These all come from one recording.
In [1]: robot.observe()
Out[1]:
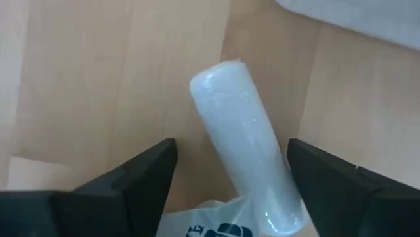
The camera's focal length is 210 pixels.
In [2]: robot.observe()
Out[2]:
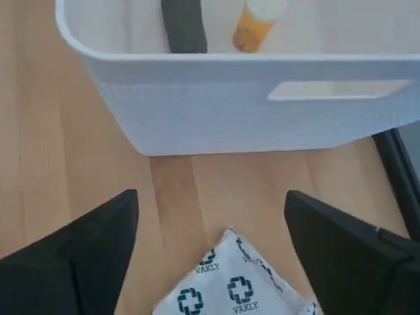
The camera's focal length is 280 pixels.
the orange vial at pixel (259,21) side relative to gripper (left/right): right
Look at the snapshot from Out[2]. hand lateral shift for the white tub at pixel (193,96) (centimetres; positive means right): -0.5
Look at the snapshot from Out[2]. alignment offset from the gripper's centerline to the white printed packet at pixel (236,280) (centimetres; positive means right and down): 4.0, 14.8
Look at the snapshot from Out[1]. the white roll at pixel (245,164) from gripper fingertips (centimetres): 1.3
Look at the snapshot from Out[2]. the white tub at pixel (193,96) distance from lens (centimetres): 15.4
